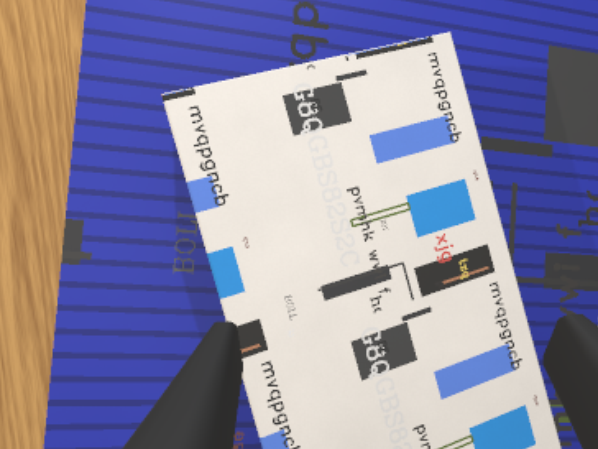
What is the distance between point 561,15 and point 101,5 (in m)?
0.22

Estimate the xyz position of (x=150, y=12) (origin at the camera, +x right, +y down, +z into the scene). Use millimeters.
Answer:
(-64, -92, 194)

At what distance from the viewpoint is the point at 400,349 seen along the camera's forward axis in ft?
0.57

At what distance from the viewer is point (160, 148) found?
19.5cm

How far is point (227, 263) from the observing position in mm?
163

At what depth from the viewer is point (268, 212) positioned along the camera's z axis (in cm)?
16.6

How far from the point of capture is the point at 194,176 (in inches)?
6.34

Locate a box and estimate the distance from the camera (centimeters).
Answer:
[365,290], 17.2 centimeters

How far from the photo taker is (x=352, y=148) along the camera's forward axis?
17.1 centimetres

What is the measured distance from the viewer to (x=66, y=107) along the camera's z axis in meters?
0.19

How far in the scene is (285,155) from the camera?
0.546 ft

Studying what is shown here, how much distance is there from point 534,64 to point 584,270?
4.30 inches

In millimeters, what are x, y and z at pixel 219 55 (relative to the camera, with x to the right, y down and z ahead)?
(-35, -76, 199)
